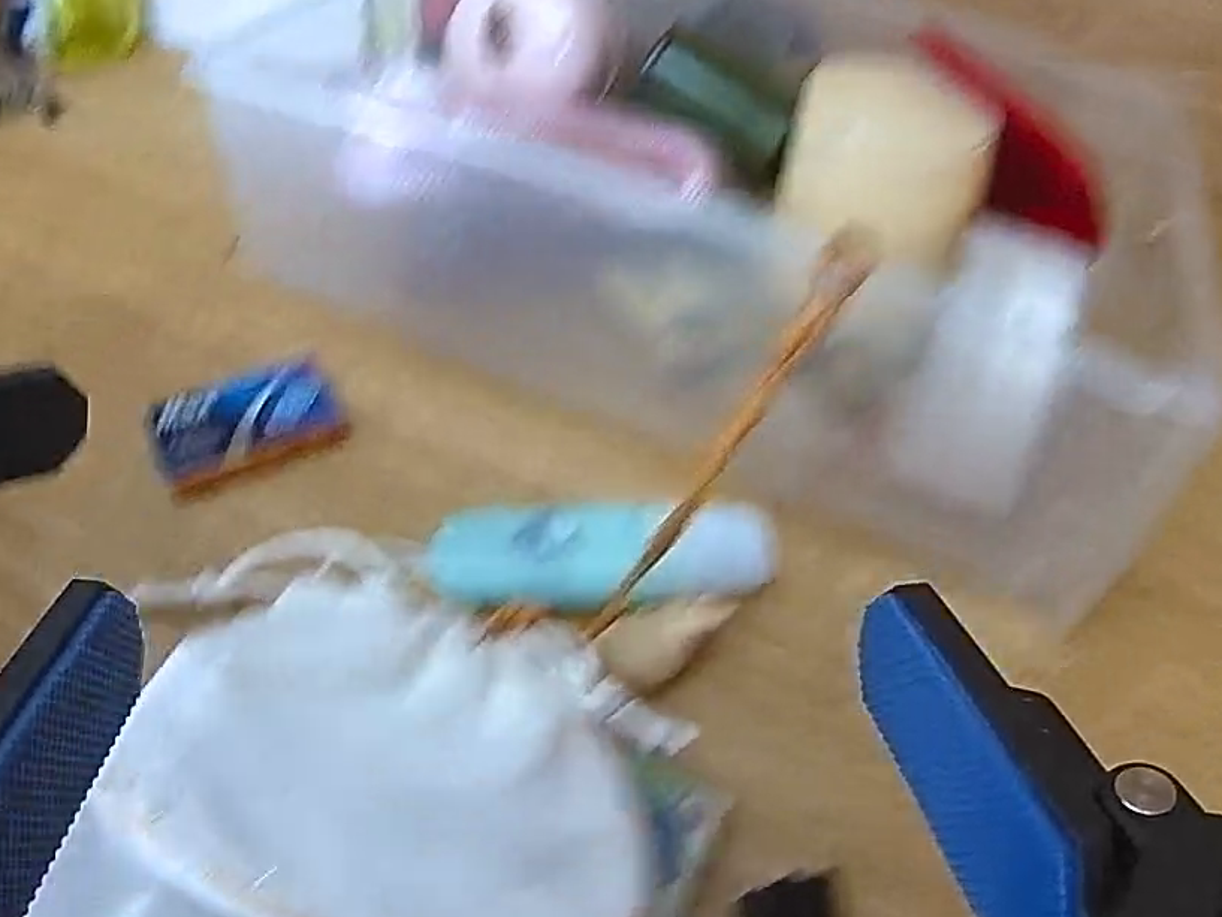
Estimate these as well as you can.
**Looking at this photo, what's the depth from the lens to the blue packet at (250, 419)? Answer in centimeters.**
22.7 centimeters

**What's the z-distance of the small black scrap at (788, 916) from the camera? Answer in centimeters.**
13.6 centimeters

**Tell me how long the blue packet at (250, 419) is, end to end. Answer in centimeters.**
4.9 centimeters

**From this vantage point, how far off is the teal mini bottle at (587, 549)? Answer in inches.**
7.5 inches

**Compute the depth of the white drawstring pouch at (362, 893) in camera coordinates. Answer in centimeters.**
11.3 centimeters

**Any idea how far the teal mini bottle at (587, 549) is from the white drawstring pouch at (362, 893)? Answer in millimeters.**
92 millimeters

